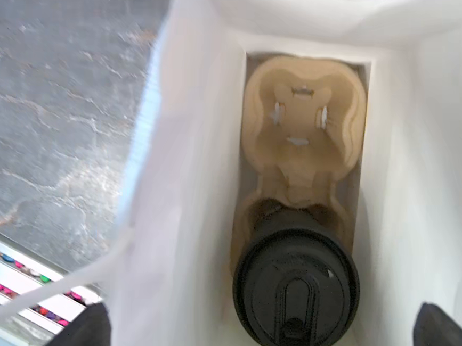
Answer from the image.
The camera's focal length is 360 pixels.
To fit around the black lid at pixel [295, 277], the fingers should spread eight centimetres.
